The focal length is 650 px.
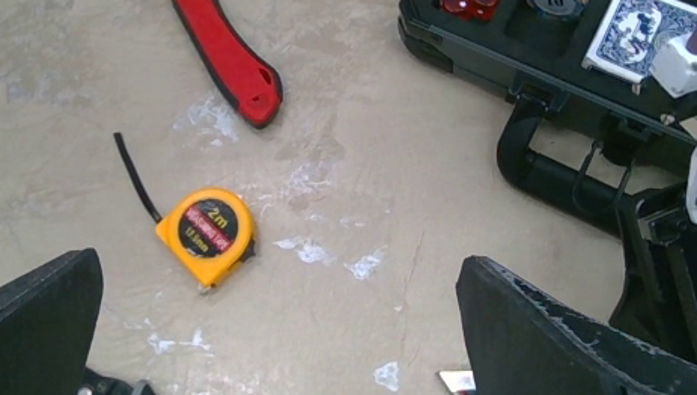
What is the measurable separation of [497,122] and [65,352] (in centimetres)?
38.0

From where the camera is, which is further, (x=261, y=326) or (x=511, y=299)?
(x=261, y=326)

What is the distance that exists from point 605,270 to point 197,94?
30.6 centimetres

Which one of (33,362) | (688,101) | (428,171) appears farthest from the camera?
(428,171)

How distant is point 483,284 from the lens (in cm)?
12.9

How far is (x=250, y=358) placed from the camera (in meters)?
0.42

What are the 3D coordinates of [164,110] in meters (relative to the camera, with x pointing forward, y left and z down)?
(0.473, 0.137, -0.064)

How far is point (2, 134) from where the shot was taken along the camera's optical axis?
0.47m

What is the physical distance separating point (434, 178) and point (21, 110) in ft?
1.03

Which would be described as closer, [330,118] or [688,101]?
[688,101]

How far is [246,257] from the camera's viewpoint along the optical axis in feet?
1.42

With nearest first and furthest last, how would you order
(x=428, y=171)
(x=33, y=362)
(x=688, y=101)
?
(x=33, y=362) → (x=688, y=101) → (x=428, y=171)

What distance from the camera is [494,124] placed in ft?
1.51

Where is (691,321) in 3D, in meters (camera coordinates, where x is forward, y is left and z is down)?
(0.300, -0.152, 0.055)

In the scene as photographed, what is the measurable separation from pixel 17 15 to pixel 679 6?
1.599ft

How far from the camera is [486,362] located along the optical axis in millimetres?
128

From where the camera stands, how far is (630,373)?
3.31 inches

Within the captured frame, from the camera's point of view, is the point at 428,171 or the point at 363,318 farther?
the point at 428,171

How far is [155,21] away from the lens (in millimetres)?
496

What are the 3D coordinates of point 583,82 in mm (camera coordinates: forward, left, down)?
(409, -145, -72)

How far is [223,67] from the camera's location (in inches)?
18.02

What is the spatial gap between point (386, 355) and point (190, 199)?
162 millimetres

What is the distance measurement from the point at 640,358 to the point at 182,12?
453 millimetres
